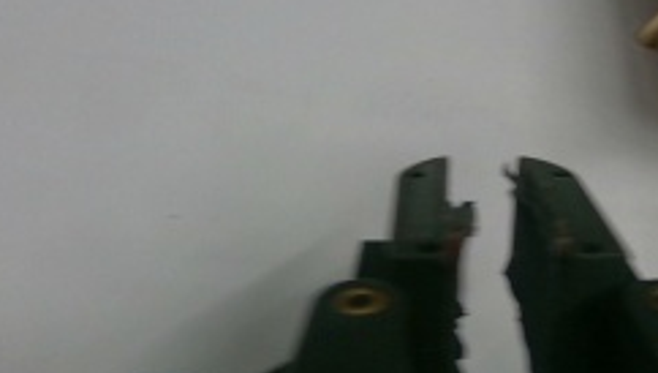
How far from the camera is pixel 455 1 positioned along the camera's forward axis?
219mm

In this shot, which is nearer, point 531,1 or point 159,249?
point 159,249

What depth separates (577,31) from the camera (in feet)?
0.708

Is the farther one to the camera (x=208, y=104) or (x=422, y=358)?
(x=208, y=104)

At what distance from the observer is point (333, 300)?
2.92 inches

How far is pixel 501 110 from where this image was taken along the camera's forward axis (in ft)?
0.628

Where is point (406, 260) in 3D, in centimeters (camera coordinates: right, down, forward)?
(1.1, 1.0, 8.0)

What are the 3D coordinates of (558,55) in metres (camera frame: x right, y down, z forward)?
(0.085, -0.048, 0.208)

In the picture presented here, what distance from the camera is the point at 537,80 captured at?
7.87 inches

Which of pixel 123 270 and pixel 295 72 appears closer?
pixel 123 270

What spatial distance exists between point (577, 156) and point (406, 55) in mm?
67

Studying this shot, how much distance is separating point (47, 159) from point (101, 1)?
6.3 centimetres

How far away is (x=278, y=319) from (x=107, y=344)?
3.8 cm

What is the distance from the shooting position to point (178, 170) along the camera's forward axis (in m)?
0.172

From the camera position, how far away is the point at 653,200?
17.4cm

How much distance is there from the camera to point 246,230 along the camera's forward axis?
0.533 feet

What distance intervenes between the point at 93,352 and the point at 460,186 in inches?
4.09

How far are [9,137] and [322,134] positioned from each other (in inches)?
3.29

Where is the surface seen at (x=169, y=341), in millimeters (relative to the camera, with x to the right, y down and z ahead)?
(-36, 36, 146)

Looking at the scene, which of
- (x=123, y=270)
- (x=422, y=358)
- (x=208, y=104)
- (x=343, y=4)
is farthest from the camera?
(x=343, y=4)

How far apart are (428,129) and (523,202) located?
0.287 feet

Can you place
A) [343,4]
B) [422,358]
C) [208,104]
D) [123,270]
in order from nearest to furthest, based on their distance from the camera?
[422,358] → [123,270] → [208,104] → [343,4]

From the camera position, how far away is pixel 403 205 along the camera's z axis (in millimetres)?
95
